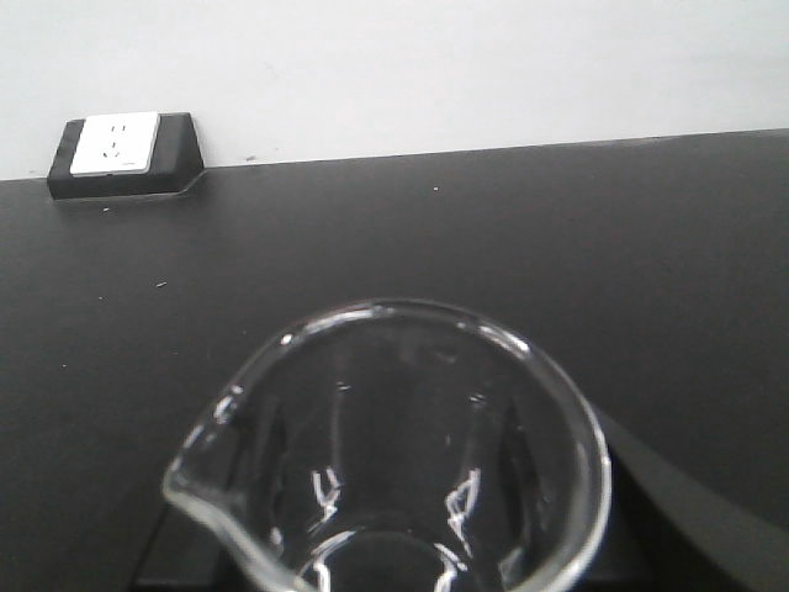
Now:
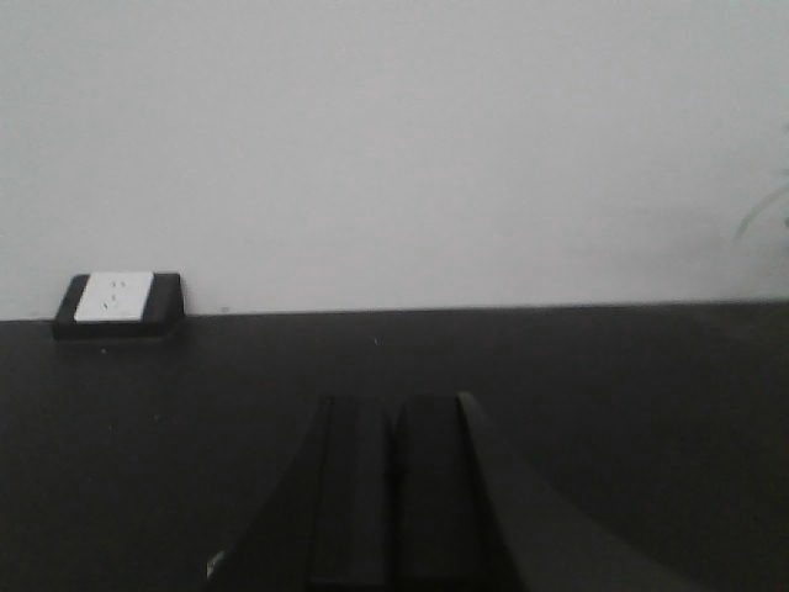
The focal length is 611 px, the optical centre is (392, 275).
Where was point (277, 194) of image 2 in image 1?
[301, 0]
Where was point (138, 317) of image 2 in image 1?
[144, 167]
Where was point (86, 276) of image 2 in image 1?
[82, 121]
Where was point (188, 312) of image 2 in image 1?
[206, 164]
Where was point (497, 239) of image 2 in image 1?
[593, 50]
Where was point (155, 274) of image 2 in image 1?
[162, 116]
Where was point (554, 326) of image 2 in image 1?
[667, 162]
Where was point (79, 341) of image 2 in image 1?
[79, 199]
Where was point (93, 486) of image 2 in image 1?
[69, 372]
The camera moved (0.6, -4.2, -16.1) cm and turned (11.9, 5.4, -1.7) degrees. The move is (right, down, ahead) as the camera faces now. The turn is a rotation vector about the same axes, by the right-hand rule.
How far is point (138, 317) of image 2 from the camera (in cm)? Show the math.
Same point in image 1: (144, 167)
Lens distortion: small
Corrected for the turn = (144, 167) rotated by (-11.9, -5.4, 1.7) degrees = (80, 285)
Disparity in x = 80 - 138 = -58 px
Pixels from centre = 80 - 392 = -312 px
Depth = (focal length × move right - pixels from centre × move ahead) / disparity = (611 × 0.6 - (-312) × (-16.1)) / (-58) = (366.6 - 5023.2) / (-58) = -4656.6 / (-58) = 80.3 cm
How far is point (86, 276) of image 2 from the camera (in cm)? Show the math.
Same point in image 1: (82, 121)
Lens distortion: small
Corrected for the turn = (82, 121) rotated by (-11.9, -5.4, 1.7) degrees = (20, 236)
Disparity in x = 20 - 86 = -66 px
Pixels from centre = 20 - 392 = -372 px
Depth = (focal length × move right - pixels from centre × move ahead) / disparity = (611 × 0.6 - (-372) × (-16.1)) / (-66) = (366.6 - 5989.2) / (-66) = -5622.6 / (-66) = 85.2 cm
